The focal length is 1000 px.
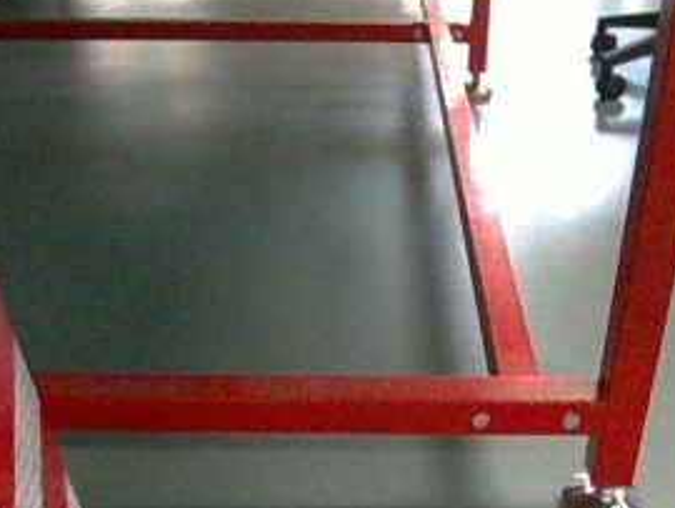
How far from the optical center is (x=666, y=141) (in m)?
0.75

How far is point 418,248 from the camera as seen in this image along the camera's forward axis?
1.48 meters

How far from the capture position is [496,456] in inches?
40.75

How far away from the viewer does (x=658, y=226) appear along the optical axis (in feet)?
2.59

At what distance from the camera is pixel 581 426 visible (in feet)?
2.90

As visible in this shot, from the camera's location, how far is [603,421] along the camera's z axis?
2.891ft

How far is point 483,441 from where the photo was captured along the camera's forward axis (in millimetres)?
1057

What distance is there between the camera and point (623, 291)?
83.8 centimetres

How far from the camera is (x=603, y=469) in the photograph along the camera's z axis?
35.83 inches
